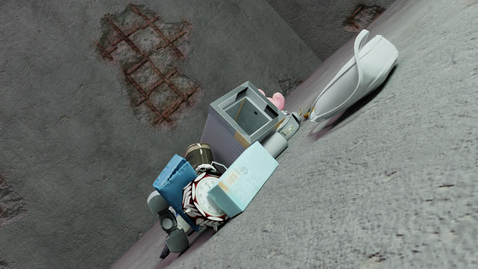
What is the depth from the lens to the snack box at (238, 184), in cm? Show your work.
Edge pixels: (268, 152), (219, 208)
True size parallel to the image plane ≈ 16.0 cm
Size in pixels = √((268 − 219)² + (208 − 152)²) = 74 px
Focal length ≈ 340 px
Distance = focal length × true size ÷ size in pixels = 340 × 16.0 ÷ 74 = 73.5 cm
